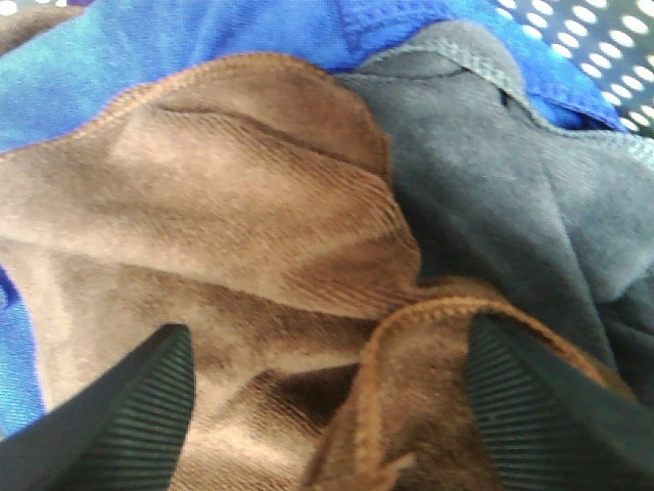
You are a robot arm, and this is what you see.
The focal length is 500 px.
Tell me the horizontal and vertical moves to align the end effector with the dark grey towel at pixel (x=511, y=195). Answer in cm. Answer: 5.6 to the right, 2.7 up
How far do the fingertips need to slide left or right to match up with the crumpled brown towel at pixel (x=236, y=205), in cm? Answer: 2.2 to the left
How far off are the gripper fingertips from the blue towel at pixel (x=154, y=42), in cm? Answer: 12.7
